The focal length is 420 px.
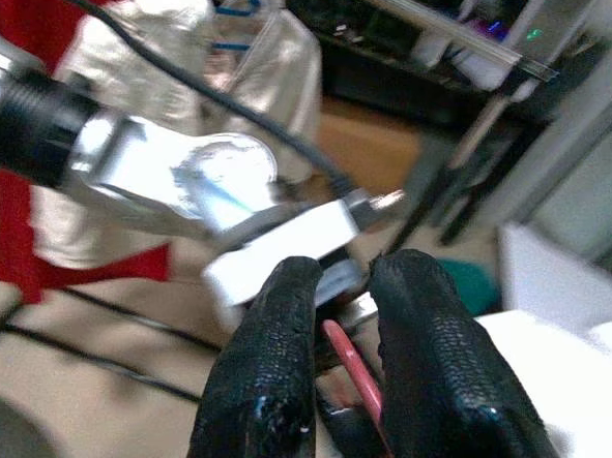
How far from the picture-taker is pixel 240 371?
6.2 cm

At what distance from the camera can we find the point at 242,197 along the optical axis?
0.201m

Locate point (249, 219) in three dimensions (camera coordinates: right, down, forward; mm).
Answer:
(-26, -4, 193)

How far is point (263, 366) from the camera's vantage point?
6.1cm

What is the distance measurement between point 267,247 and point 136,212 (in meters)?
0.112

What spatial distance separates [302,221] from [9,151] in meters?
0.157

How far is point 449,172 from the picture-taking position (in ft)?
2.136

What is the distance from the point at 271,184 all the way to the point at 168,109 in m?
0.410

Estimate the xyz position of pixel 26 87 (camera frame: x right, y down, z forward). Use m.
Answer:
(-0.137, -0.069, 0.206)

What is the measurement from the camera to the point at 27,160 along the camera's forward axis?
0.211m

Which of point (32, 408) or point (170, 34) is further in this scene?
point (32, 408)

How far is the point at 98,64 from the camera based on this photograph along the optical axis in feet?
1.611

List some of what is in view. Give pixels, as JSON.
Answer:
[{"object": "hanger", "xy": [349, 364]}]

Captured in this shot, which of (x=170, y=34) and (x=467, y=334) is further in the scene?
(x=170, y=34)

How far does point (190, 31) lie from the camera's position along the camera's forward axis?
1.757ft

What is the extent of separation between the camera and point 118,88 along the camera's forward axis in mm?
515

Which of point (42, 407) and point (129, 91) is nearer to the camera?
point (129, 91)

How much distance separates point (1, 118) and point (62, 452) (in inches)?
33.86
